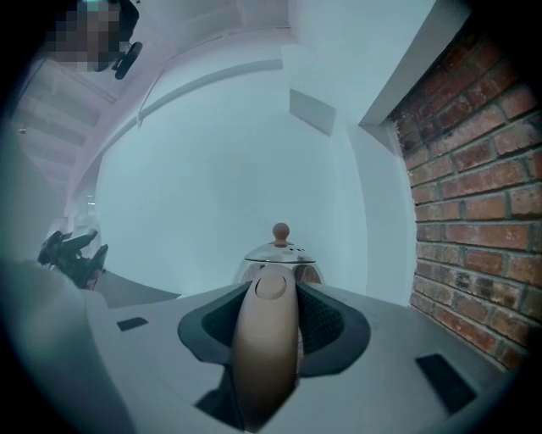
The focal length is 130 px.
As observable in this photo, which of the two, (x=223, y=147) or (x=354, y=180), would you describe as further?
(x=223, y=147)

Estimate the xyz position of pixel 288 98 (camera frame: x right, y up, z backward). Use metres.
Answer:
(0.083, 0.626, -0.526)

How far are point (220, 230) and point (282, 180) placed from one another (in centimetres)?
34.3

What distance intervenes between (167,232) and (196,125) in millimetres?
626

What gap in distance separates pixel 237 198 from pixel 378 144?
58.5 cm

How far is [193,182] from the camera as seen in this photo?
0.559 m

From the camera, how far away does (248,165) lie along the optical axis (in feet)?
1.752

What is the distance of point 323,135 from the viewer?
50.3cm

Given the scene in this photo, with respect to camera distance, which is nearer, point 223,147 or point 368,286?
point 368,286

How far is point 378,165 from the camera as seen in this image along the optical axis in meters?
0.326

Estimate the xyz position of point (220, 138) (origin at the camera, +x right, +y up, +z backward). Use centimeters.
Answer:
(-26.4, 39.7, -55.7)

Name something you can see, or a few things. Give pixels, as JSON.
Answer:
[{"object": "beige handle", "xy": [264, 339]}]

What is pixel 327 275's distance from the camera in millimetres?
477

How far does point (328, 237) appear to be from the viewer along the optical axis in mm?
485

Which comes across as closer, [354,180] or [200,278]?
[354,180]

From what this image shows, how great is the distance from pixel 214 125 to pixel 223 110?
0.356 ft

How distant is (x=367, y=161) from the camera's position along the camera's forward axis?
333mm

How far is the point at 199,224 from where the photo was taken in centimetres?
54.4
